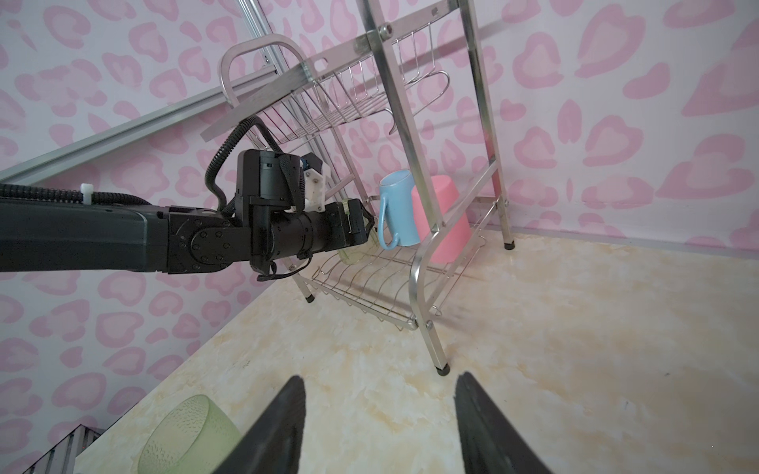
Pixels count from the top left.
Toward which side of the photo does the green cup at (188, 428) have to be moved to sit in line with the gripper?
A: right
B: left
-> A
in the image, relative to the handle at (383, 198), is the green cup at (188, 428) left or right?
A: right
B: left
-> B
In the photo, compared with the green cup at (188, 428), is the handle at (383, 198) down or up?
A: down
B: up
-> B
If the camera-carrying gripper advances 19 cm, do the fingertips stop short of the point even with the handle at (383, 198)?
A: Yes
B: No
-> A
